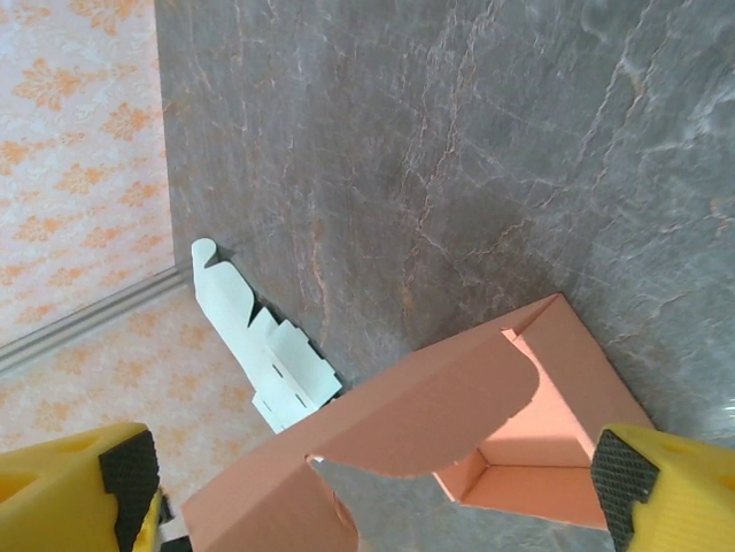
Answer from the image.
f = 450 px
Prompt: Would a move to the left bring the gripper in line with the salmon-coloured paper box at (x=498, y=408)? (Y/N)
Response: N

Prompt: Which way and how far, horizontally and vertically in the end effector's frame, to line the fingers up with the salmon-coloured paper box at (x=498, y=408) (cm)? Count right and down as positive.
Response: [4.3, 3.6]

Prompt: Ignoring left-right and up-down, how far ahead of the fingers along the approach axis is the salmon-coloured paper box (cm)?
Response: 4.8

